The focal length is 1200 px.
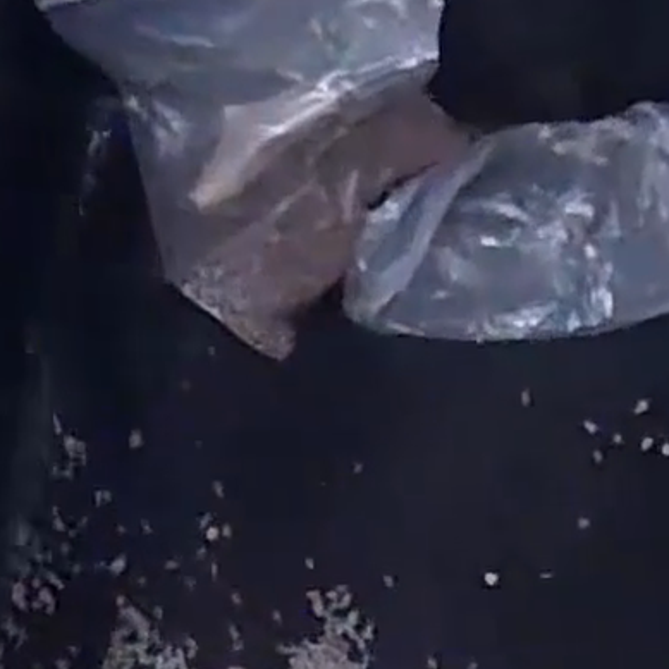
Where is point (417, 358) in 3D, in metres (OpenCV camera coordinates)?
(0.034, 0.010, 0.500)

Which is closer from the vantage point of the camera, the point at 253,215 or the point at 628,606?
the point at 628,606

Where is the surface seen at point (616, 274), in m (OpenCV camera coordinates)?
(0.117, -0.025, 0.499)

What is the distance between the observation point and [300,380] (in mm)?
500

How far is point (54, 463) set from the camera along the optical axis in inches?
18.88

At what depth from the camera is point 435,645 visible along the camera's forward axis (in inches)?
17.77

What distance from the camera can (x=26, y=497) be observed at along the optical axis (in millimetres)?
472

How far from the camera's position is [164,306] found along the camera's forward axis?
506 millimetres

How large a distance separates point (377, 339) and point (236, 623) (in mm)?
131

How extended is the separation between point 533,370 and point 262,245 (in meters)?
0.125

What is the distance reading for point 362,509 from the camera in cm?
47.7

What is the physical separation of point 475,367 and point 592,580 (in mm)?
97

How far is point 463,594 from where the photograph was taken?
18.09 inches

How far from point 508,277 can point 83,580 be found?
21.3 cm

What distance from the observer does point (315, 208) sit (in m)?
0.508

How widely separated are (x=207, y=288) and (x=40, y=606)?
0.145 meters

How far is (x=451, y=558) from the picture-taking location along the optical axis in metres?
0.466

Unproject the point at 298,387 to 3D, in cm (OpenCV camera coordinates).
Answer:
(-1.5, 2.2, 49.8)

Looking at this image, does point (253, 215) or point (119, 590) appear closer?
point (119, 590)

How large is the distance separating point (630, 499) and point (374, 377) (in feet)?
0.375

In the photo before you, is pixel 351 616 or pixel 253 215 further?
pixel 253 215
